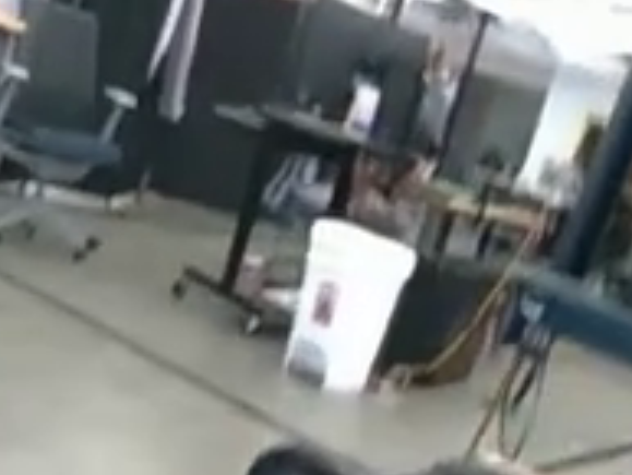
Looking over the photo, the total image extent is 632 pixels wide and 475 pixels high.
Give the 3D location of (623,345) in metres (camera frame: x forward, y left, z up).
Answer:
(1.153, -0.345, -0.120)

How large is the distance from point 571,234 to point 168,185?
522.3 centimetres

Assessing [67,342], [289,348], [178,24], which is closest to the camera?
[67,342]

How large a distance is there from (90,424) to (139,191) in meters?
3.362

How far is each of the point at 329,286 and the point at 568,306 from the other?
3034mm

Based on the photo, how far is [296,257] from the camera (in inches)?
213.05

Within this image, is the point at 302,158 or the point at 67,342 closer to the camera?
the point at 67,342

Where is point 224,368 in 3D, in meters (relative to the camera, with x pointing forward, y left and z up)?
(4.107, 0.342, -0.507)

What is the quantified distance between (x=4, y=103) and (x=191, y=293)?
1.203 m

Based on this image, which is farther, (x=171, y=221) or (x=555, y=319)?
(x=171, y=221)

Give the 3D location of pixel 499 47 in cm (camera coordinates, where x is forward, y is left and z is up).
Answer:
(546.4, -94.5, 95.9)

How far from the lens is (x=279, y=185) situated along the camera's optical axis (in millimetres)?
5200

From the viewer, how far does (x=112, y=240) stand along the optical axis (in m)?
5.756

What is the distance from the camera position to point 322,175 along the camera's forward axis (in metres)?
5.228

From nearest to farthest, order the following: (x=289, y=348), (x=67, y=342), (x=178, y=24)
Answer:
(x=67, y=342), (x=289, y=348), (x=178, y=24)

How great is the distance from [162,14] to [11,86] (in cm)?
127.1

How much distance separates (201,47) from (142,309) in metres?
2.130

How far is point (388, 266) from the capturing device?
163.19 inches

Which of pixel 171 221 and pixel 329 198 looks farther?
pixel 171 221

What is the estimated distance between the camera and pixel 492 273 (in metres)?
4.911

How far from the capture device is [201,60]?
245.06 inches

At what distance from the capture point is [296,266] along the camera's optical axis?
5.358 m

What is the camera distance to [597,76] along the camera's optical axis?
5347 millimetres
